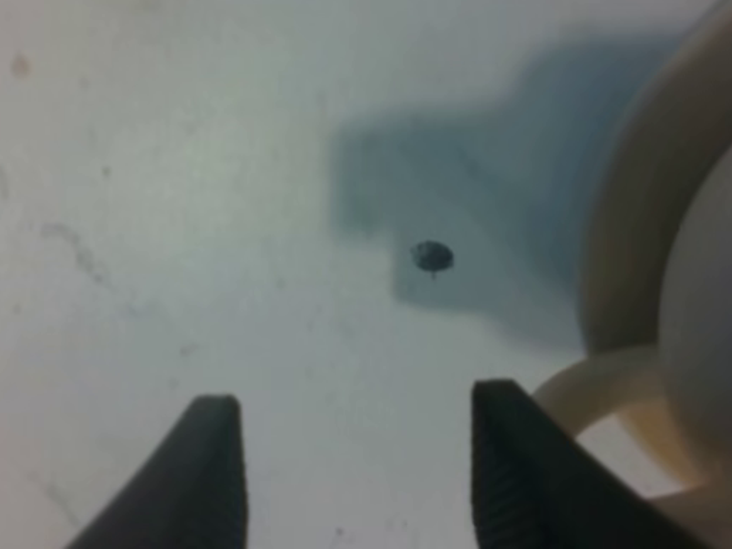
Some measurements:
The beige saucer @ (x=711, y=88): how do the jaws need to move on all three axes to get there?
Right: 2.5 inches; up: 1.5 inches; forward: 1.5 inches.
